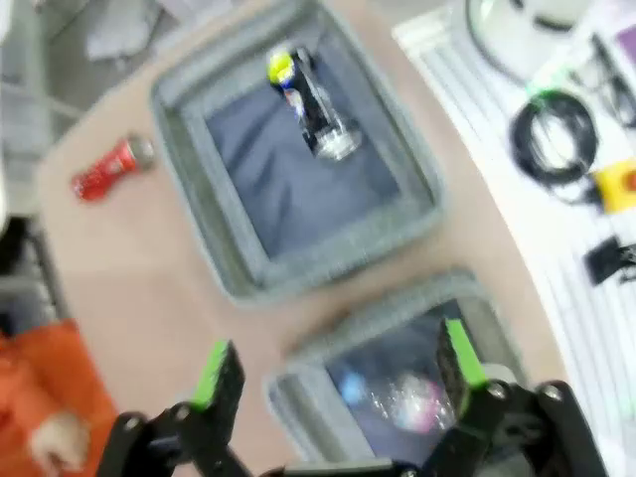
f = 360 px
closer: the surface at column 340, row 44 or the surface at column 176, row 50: the surface at column 340, row 44
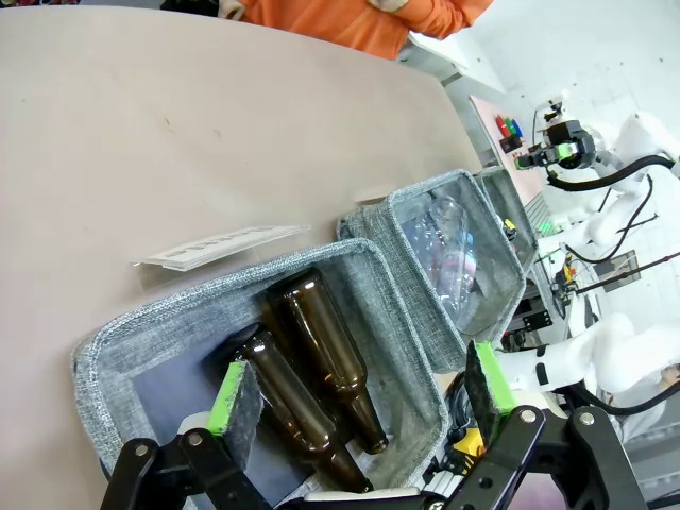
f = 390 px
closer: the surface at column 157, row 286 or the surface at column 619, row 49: the surface at column 157, row 286
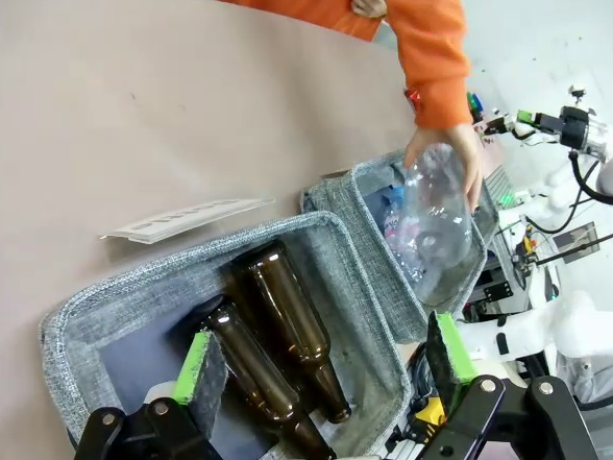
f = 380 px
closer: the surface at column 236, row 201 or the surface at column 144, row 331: the surface at column 144, row 331
